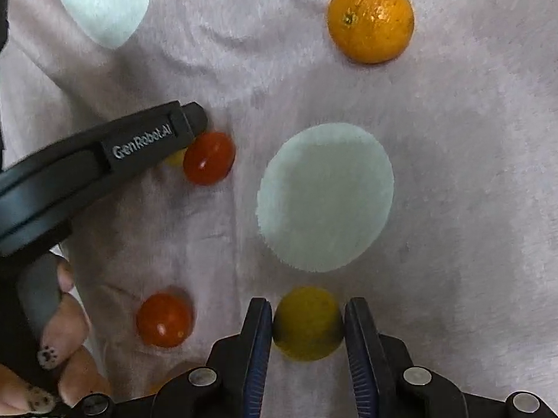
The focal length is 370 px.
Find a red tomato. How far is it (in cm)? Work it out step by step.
Pixel: (209, 159)
Edge pixels: (188, 180), (231, 137)
Apparent size = √((231 - 188)² + (180 - 137)²) = 61 px
Real size ≈ 3.2 cm
Distance = focal length × real size / apparent size = 370 × 3.2 / 61 = 19.4 cm
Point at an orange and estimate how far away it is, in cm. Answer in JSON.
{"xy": [370, 20], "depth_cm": 14.0}
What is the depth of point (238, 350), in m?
0.091
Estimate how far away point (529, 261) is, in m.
0.114
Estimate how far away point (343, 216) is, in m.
0.156
